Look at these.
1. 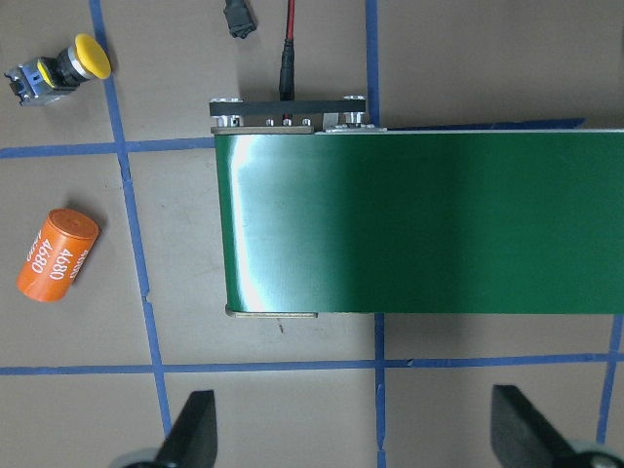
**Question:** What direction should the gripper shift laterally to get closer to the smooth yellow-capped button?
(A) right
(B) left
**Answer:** B

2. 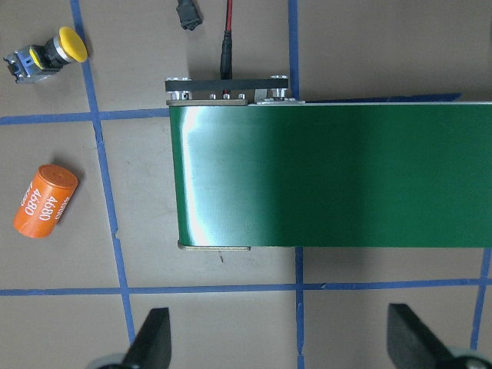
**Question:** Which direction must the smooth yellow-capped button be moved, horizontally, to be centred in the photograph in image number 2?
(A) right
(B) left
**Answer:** A

